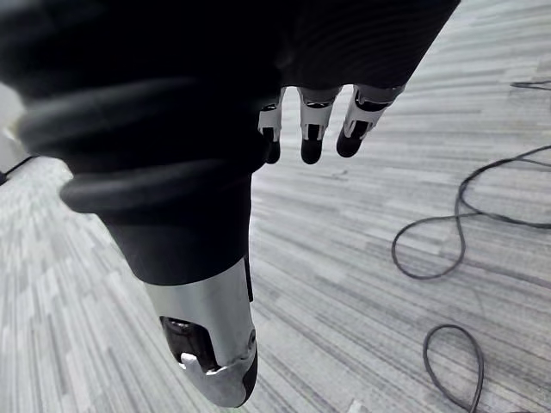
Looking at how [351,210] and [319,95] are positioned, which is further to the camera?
[351,210]

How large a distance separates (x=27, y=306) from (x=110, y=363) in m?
0.80

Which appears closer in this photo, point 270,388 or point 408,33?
point 408,33

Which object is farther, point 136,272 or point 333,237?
point 333,237

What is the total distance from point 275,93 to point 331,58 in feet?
0.06

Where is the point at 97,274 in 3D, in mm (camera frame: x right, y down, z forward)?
(-710, 244, 1087)

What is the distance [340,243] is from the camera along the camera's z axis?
0.64 meters

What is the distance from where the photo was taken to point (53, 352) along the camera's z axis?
0.86 m

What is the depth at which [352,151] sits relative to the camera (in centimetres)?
18.6

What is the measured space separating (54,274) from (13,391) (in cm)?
57.5

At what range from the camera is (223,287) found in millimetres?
67

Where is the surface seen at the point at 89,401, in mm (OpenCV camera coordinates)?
(-445, 461, 644)

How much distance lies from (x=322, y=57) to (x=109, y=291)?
1123mm

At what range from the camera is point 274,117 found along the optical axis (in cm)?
14.4

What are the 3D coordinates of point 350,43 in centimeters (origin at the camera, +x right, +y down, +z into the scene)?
(2.1, -4.4, 6.7)

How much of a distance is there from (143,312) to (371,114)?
2.795 ft

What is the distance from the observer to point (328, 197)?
777mm

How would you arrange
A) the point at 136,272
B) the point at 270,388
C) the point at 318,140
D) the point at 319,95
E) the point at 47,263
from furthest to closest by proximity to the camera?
the point at 47,263, the point at 270,388, the point at 318,140, the point at 319,95, the point at 136,272

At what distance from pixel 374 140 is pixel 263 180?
0.41 m

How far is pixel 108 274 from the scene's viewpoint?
105.3cm

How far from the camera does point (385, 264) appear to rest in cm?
54.3

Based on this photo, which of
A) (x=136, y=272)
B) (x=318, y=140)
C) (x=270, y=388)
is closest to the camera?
(x=136, y=272)

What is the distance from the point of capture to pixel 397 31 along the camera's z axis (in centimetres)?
6.8
